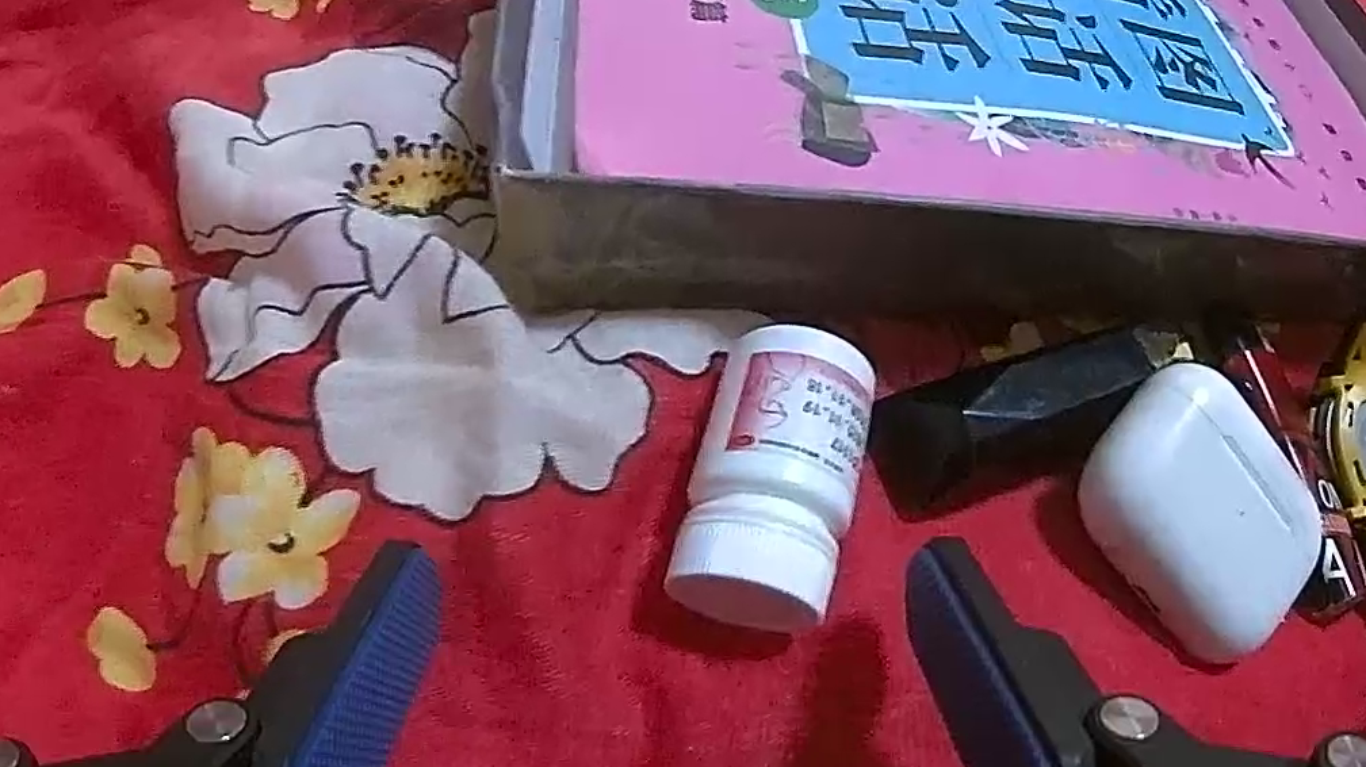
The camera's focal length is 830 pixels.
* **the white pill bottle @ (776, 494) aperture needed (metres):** 0.026
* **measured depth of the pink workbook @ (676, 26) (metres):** 0.203
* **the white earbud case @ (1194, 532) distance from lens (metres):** 0.131
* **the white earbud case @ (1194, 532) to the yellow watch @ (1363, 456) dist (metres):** 0.083
